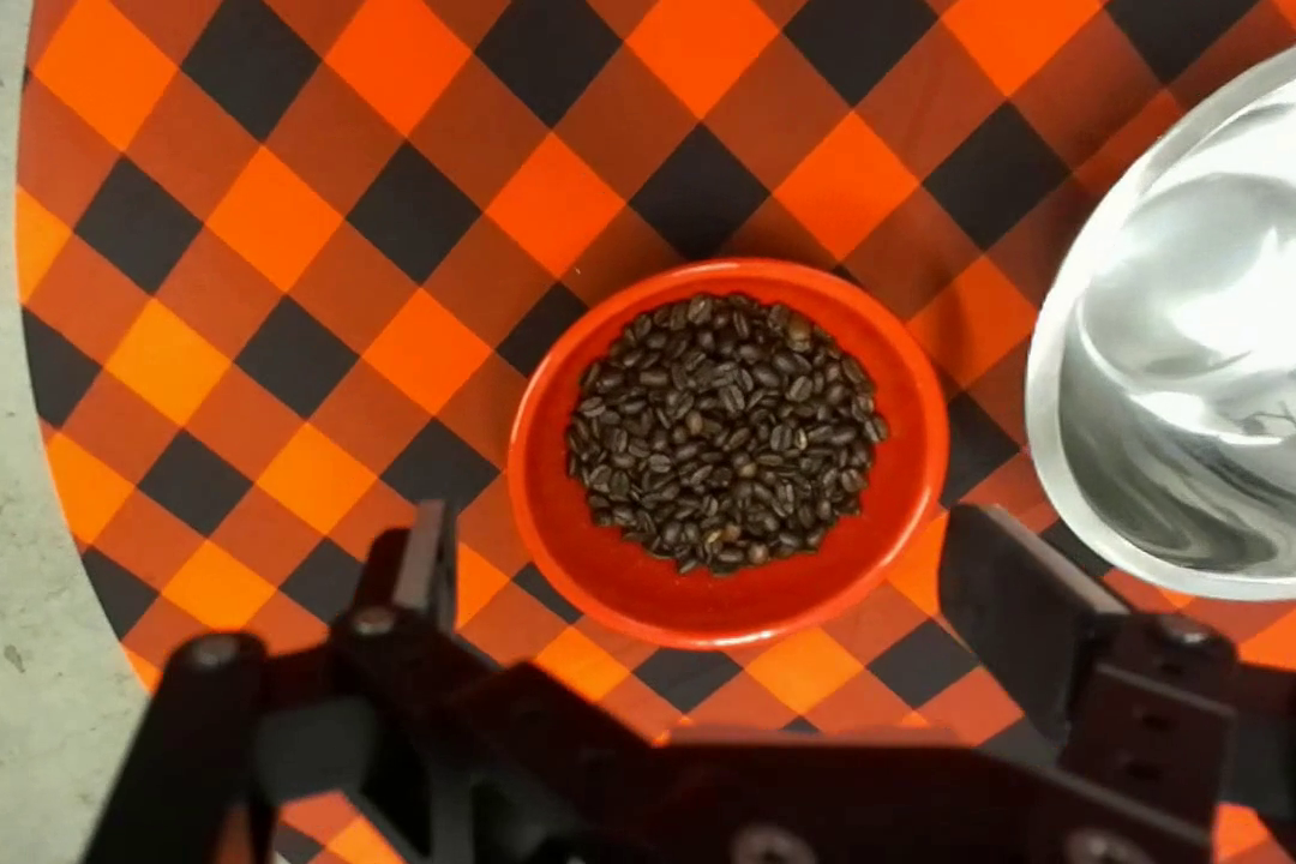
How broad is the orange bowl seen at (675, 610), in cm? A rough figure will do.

Best guess: 16 centimetres.

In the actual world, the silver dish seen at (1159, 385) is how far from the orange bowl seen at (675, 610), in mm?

Estimated: 214 millimetres.

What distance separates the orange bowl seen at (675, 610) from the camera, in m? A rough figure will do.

0.37 metres from the camera.

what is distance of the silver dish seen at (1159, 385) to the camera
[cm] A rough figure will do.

The silver dish seen at (1159, 385) sits about 35 centimetres away.

